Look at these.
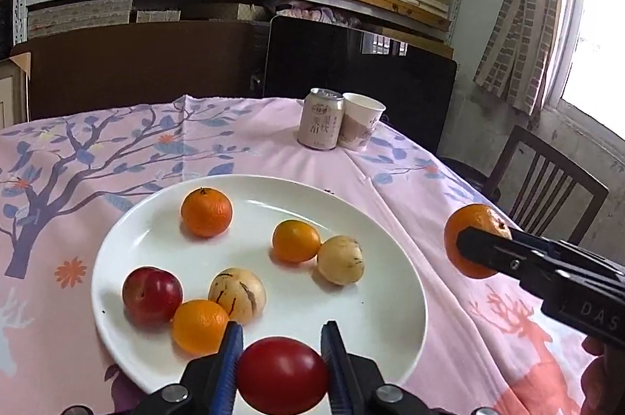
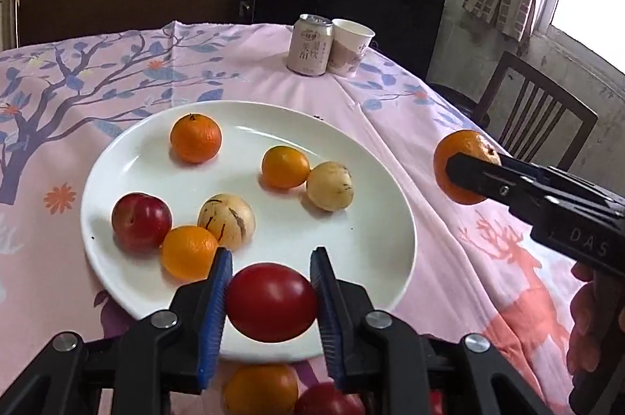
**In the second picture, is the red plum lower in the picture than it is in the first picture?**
no

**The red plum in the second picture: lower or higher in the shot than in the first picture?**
higher

